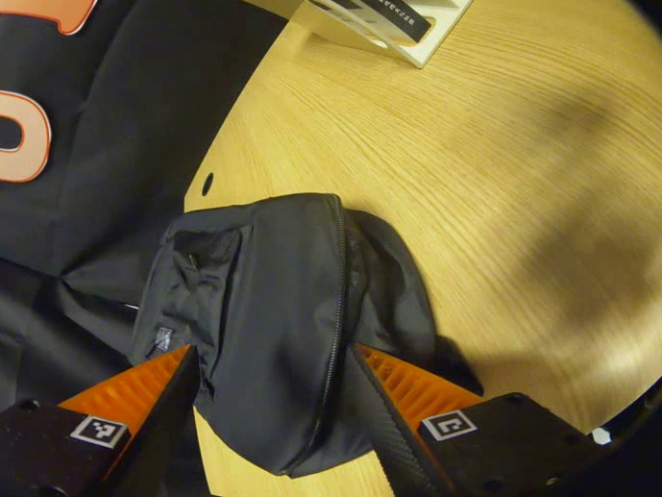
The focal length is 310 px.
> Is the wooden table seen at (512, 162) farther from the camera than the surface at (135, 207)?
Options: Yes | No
No
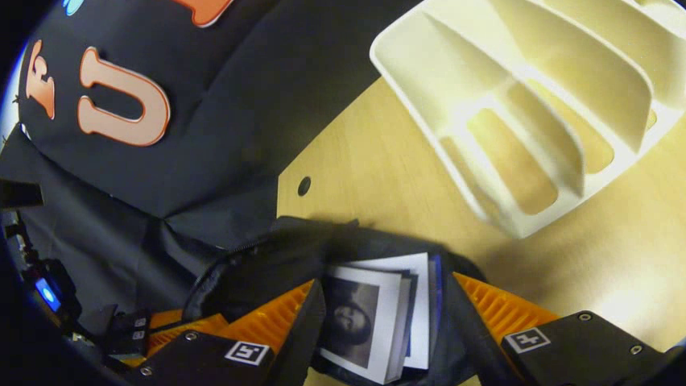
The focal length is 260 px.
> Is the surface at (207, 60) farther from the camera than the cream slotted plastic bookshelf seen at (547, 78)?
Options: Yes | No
Yes
